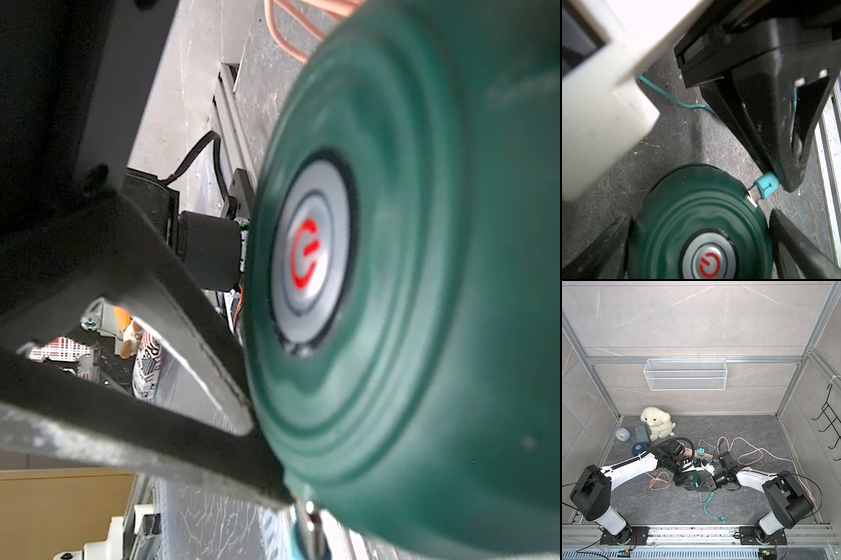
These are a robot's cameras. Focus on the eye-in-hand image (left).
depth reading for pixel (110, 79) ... 10.1 centimeters
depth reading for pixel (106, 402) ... 8.6 centimeters
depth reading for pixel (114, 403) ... 8.6 centimeters
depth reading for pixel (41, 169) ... 10.9 centimeters
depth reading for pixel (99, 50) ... 9.6 centimeters
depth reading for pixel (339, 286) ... 6.2 centimeters
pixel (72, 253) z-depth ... 10.8 centimeters
